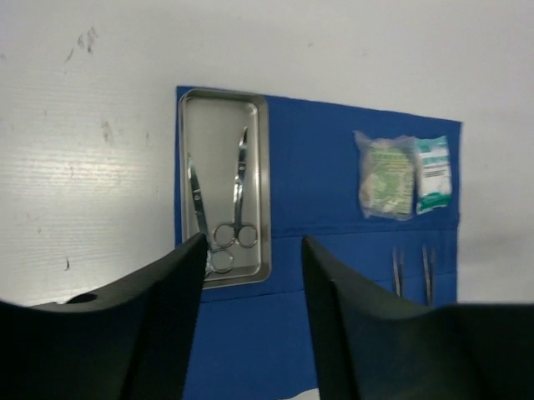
Input: How far off is the royal-blue cloth at <253, 345> from the hand's fingertips? Round it.
Output: approximately 27 centimetres
Input: In this wrist-cam shot, is the small steel tray at <214, 116> on the left or the right side of the fingers?
Output: left
Input: How far apart sideways are the gripper tips and the straight scissors at <236, 225>, and in what direction? Round it.
Output: 3 centimetres to the left
Input: how far forward along the tool axis is the small steel tray at <214, 116> relative to the finger tips
Round it.
Output: approximately 22 centimetres
Input: Distance from the jaw tips to the straight scissors at <236, 225> along the approach axis? Round it.
Output: approximately 13 centimetres
